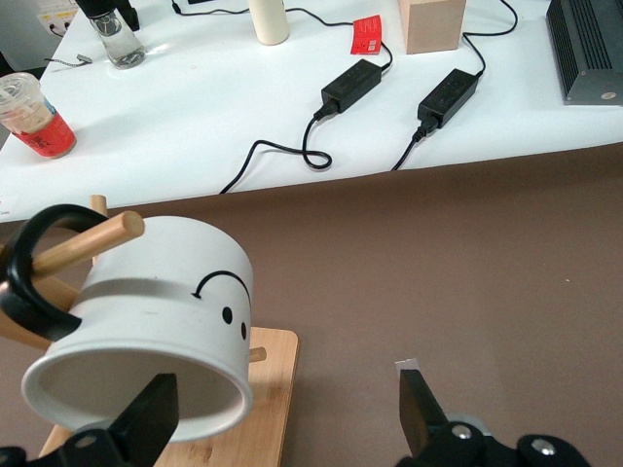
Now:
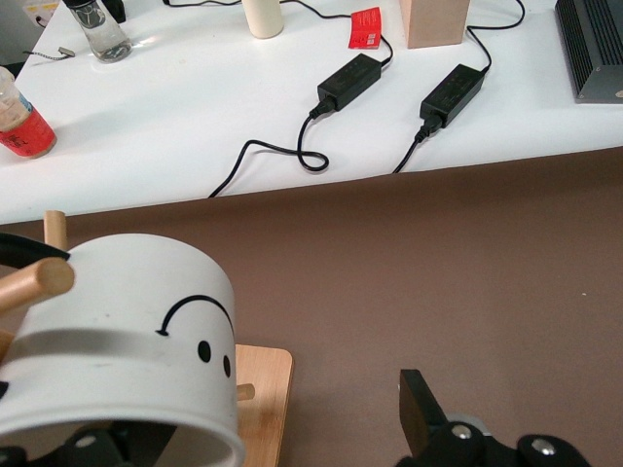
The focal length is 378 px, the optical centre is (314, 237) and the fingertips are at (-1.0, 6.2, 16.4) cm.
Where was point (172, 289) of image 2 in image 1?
[205, 263]
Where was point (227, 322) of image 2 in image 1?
[246, 296]
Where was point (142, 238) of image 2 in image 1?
[179, 220]
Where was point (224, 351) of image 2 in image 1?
[242, 319]
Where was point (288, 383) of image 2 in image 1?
[294, 361]
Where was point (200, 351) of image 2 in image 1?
[224, 314]
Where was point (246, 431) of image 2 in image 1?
[257, 402]
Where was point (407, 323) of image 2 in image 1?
[403, 309]
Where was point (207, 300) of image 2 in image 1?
[232, 276]
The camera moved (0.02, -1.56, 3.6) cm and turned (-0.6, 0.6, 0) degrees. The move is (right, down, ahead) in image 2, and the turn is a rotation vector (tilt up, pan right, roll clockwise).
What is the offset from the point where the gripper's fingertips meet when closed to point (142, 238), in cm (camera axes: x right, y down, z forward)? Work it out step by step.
In image 1: (179, 220)
Lens distortion: small
Corrected for the turn = (179, 220) rotated by (0.6, -0.6, 0) degrees = (174, 216)
Disparity in x = 174 - 142 = 32 px
Pixels from centre = 174 - 314 = -140 px
Depth = (focal length · move right - pixels from centre · move ahead) / disparity = (378 · 0.02 - (-140) · 3.6) / 32 = (7.56 - (-504)) / 32 = 511.56 / 32 = 16.0 cm
Right of the camera = (x - centre x) · depth / focal length = (142 - 314) · 16.0 / 378 = -7.3 cm
Down from the camera = (y - centre y) · depth / focal length = (238 - 237) · 16.0 / 378 = 0.0 cm
From the fingertips = (right, down, depth) - fingertips = (-7.3, 0.0, 16.0) - (-1.0, 6.2, 16.4) = (-6.3, -6.2, -0.4) cm
Would the fingertips close on that exact spot? no
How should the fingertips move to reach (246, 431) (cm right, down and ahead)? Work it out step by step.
In image 1: (257, 402)
Lens distortion: small
Corrected for the turn = (257, 402) rotated by (0.6, -0.6, 0) degrees = (253, 398)
Disparity in y = 398 - 431 = -33 px
Pixels from centre = 398 - 237 = 161 px
Depth = (focal length · move down - pixels from centre · move ahead) / disparity = (378 · (-1.56) - 161 · 3.6) / (-33) = (-589.68 - 579.6) / (-33) = -1169.28 / (-33) = 35.4 cm
Right of the camera ≈ -6.4 cm
Down from the camera ≈ 18.3 cm
From the fingertips = (right, down, depth) - fingertips = (-6.4, 18.3, 35.4) - (-1.0, 6.2, 16.4) = (-5.4, 12.1, 19.0) cm
Would the fingertips close on that exact spot? no
